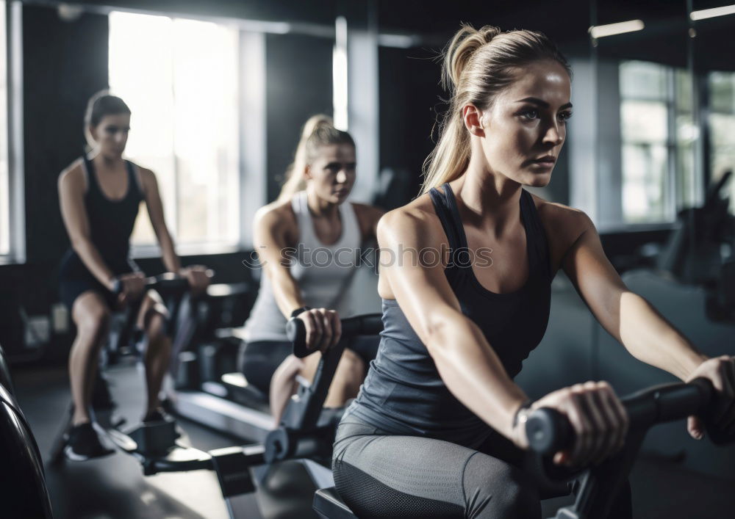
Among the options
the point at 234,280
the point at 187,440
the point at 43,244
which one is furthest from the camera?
the point at 234,280

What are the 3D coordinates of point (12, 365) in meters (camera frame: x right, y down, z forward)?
(-2.26, 0.67, 4.68)

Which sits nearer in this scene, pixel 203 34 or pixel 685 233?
pixel 685 233

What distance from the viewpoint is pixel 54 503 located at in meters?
2.44

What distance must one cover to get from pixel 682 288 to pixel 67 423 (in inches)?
94.5

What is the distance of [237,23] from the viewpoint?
5.30 metres

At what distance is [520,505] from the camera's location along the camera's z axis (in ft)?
3.22

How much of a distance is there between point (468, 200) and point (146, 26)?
4588mm

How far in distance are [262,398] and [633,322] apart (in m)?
2.12

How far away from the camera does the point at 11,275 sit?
4648mm

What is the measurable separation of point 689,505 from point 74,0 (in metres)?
4.39

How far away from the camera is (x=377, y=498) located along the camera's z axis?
3.75ft

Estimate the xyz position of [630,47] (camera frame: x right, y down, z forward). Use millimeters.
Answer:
(967, -781, 2701)

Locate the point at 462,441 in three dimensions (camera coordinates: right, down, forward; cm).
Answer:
(16, 30, 121)

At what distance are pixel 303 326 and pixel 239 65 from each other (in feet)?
15.2

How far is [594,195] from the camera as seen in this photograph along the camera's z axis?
2854 mm

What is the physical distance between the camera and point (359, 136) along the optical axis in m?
4.09

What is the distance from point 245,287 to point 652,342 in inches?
167

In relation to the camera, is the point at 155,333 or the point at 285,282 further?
the point at 155,333

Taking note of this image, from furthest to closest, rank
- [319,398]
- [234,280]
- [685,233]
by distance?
[234,280] → [685,233] → [319,398]

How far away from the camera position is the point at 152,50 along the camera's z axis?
5254mm

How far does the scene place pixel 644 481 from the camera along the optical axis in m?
2.59

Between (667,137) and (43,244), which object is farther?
(43,244)
